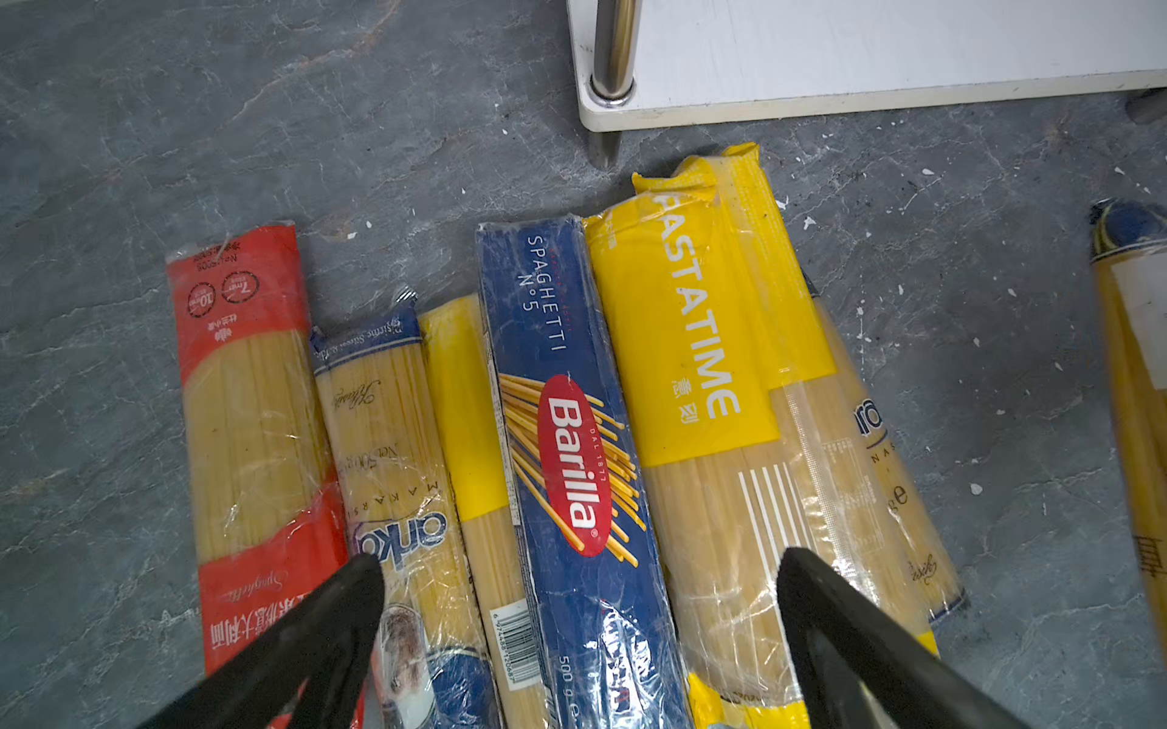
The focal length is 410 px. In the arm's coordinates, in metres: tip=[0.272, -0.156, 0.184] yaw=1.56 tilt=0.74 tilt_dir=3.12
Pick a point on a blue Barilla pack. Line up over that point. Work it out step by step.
Blue Barilla pack: at (575, 466)
Where the gripper would land: (577, 524)
Gap right in the image ~ 0.000 m
Gap up in the image ~ 0.025 m
Image right, in the arm's axes = (cos(yaw), sin(yaw)) = (cos(1.56), sin(1.56)) = (0.011, 1.000)
Image up, in the arm's axes = (-sin(yaw), cos(yaw)) = (-1.000, 0.011)
Move = gap right * image right + gap up * image up = 0.000 * (0.011, 1.000) + 0.025 * (-1.000, 0.011) = (-0.025, 0.000) m
Target = tip + move = (0.272, -0.156) + (-0.025, 0.000) = (0.247, -0.156) m
Distance to move = sqrt((-0.025)**2 + 0.000**2) = 0.025 m
Lined up before the move (within 0.02 m)? 0.025 >= 0.02, so no
